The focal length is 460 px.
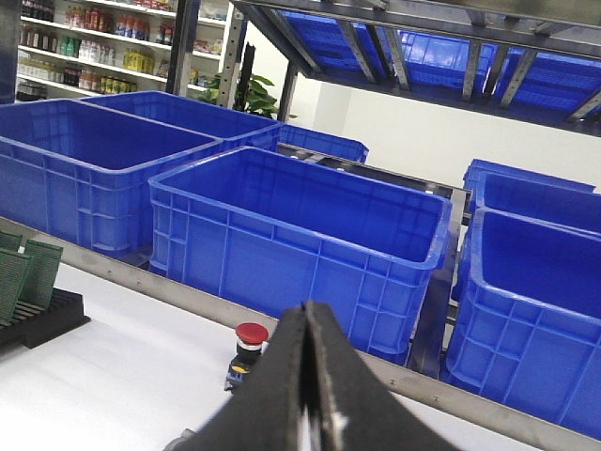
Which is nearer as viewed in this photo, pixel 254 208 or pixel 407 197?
pixel 407 197

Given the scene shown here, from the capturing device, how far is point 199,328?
2.172ft

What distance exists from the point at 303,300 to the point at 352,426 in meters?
0.585

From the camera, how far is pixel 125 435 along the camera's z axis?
44.7cm

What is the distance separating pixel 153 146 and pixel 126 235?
0.322 meters

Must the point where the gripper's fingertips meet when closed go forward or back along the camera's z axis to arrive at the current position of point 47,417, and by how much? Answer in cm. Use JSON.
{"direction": "forward", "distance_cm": 33.1}

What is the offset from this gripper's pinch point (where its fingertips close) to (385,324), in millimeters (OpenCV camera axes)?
(112, 112, 491)

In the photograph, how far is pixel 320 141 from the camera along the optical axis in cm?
220.2

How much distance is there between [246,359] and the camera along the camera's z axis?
53.0cm

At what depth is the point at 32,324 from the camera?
0.539 metres

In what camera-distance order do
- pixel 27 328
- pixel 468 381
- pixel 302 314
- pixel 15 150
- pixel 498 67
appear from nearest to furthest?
pixel 302 314 → pixel 27 328 → pixel 468 381 → pixel 15 150 → pixel 498 67

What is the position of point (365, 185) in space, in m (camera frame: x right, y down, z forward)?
(0.129, -0.055, 0.874)

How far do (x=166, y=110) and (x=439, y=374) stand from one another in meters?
1.078

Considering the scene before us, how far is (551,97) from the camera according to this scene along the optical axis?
6.452 ft

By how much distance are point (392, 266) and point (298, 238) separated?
0.421ft

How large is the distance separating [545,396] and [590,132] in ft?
6.391

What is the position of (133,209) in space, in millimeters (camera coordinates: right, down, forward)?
(-265, -8, 751)

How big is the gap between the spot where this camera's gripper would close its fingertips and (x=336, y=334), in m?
0.022

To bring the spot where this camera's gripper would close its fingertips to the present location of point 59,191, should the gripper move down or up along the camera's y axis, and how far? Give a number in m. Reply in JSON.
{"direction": "up", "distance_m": 0.070}

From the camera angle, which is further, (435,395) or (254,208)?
(254,208)

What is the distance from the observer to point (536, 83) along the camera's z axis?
6.034 ft

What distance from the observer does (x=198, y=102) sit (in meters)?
1.321

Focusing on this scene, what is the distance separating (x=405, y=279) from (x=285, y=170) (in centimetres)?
42.0

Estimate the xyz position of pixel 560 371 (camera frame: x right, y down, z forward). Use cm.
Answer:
(30.4, 18.1, 54.0)

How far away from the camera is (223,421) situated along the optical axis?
6.9cm

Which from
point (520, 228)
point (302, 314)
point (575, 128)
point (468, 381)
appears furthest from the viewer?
point (575, 128)

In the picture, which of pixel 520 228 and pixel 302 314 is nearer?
pixel 302 314
